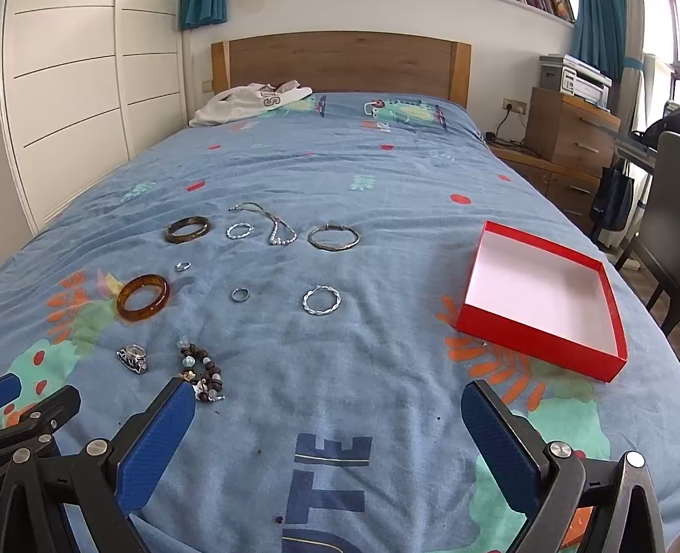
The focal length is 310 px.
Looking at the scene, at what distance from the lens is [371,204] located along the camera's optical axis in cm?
53.3

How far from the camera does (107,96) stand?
1017 mm

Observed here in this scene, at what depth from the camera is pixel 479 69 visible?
4.812 ft

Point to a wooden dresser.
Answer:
[571, 139]

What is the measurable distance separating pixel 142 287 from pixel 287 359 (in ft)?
0.765

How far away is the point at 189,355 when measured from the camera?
27.6 cm

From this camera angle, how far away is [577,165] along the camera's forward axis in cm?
134.1

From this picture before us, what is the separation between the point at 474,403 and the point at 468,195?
0.601 meters

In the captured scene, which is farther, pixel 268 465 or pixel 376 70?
pixel 376 70

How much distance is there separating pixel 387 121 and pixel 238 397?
4.338ft

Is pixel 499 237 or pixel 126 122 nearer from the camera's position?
pixel 499 237

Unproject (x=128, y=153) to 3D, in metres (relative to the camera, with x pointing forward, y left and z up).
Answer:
(1.297, 1.109, 0.666)

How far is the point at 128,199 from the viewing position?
23.02 inches

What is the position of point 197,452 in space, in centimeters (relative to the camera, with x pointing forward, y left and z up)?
(20.1, 11.2, -13.8)

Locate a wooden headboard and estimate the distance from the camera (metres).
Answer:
[342, 62], 1.522 metres

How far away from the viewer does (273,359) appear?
0.276 meters

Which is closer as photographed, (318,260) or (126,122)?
(318,260)

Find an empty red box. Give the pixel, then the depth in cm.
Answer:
[543, 297], 34.7 cm

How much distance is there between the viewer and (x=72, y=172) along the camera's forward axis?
3.048 feet

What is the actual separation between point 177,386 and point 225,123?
4.818 ft
